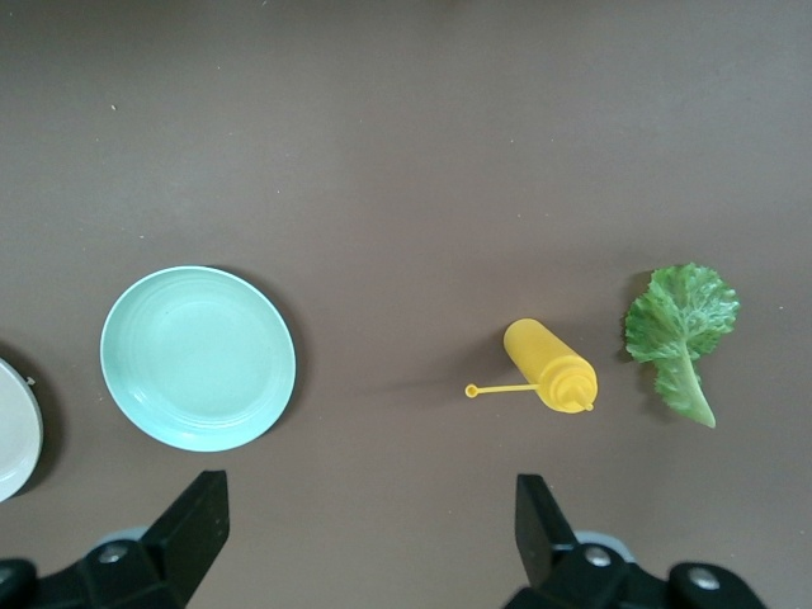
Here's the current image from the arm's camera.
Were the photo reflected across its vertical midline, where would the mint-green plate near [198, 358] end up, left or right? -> right
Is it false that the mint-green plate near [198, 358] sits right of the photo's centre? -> yes
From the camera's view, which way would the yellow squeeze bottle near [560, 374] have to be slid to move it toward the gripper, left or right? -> left
